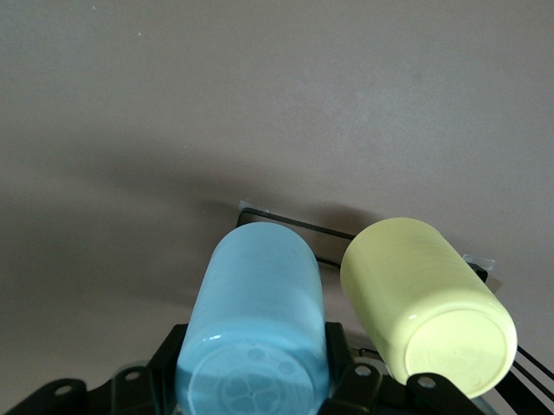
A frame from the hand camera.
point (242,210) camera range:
293 millimeters
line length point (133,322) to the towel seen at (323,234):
No towel in this image
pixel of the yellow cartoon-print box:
No yellow cartoon-print box in view
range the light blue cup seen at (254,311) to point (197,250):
180 millimeters
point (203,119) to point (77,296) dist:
203 millimeters
